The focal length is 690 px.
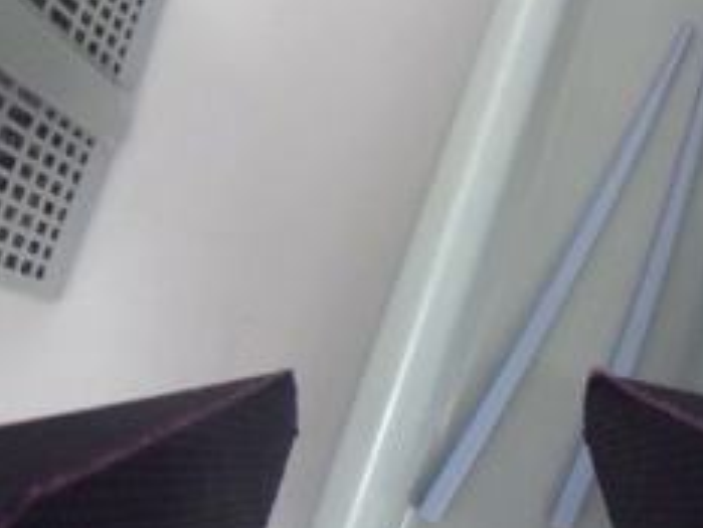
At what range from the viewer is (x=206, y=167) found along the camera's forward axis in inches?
9.33

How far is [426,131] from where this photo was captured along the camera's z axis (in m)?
0.22

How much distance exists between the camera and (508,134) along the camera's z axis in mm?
175

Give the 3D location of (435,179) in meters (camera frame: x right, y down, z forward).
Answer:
(0.020, -0.020, 0.165)

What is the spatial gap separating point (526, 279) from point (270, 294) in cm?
8.1

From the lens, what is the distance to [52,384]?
0.24 m

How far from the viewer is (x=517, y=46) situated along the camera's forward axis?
0.16 meters

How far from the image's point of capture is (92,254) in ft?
0.80

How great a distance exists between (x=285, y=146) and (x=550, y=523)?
5.80 inches

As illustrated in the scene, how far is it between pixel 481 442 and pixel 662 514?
11.0 cm

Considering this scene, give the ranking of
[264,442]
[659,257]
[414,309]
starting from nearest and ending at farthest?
[264,442], [414,309], [659,257]

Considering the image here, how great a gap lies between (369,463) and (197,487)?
0.08 metres

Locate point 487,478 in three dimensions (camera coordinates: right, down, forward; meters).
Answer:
(0.038, 0.063, 0.190)

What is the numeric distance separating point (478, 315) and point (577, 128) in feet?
0.22

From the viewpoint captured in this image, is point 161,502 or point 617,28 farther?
point 617,28

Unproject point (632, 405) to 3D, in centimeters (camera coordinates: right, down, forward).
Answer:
(3.9, 2.1, 9.0)

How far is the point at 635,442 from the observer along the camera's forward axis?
8.9cm

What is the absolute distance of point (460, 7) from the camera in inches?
8.87

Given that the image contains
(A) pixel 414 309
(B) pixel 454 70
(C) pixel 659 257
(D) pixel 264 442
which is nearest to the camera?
(D) pixel 264 442

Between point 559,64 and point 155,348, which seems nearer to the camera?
point 559,64

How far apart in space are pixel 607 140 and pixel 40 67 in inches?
7.09

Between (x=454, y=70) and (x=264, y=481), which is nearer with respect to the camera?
(x=264, y=481)

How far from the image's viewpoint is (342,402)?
207mm
